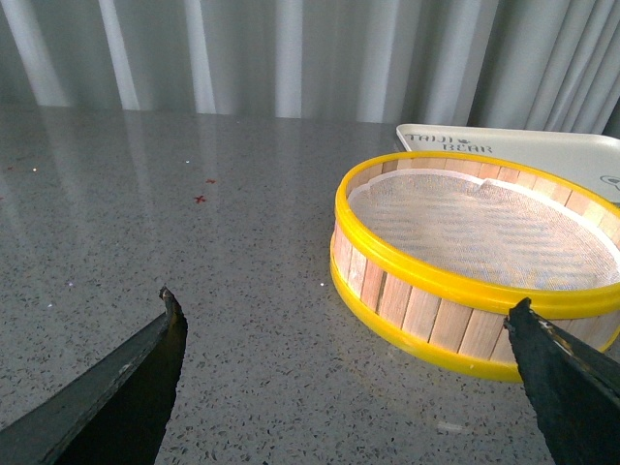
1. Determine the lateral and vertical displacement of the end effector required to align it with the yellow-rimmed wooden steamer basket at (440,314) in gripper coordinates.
6.7 centimeters right, 8.0 centimeters down
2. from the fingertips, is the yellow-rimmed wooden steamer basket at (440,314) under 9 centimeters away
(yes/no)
no
